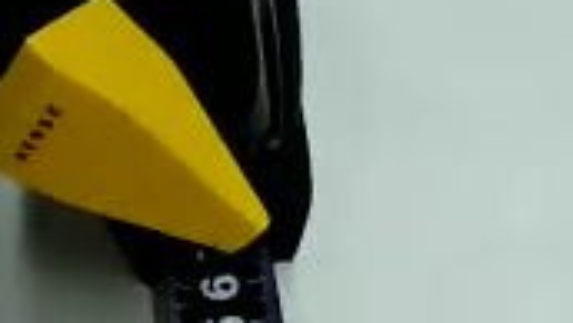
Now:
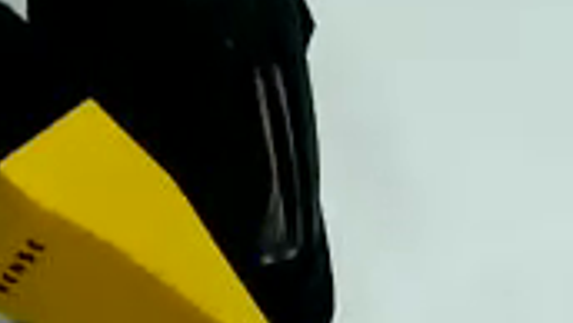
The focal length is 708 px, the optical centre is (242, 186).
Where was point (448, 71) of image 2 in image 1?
[435, 13]
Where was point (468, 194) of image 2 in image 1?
[453, 125]
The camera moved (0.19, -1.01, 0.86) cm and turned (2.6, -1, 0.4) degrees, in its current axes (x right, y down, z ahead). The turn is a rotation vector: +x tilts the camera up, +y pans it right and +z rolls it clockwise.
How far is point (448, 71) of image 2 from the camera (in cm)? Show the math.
Same point in image 1: (435, 13)
Lens distortion: too large to triangulate
Depth by eye: about 19.9 cm
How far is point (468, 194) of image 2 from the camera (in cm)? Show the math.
Same point in image 1: (453, 125)
Lens distortion: too large to triangulate
Depth by eye: about 17.1 cm
